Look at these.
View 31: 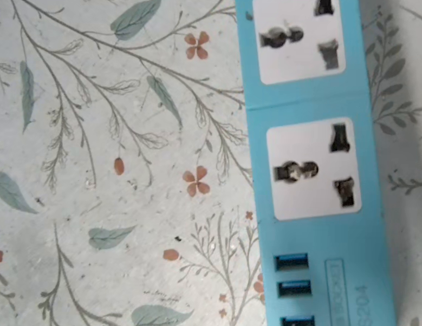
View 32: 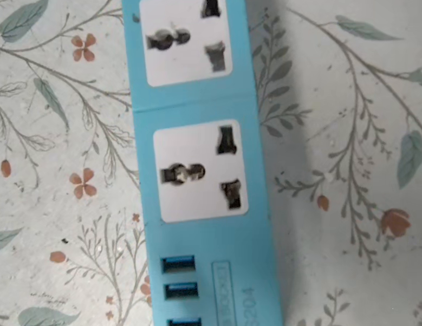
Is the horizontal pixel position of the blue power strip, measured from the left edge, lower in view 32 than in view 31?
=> yes
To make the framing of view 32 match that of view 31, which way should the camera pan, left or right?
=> left
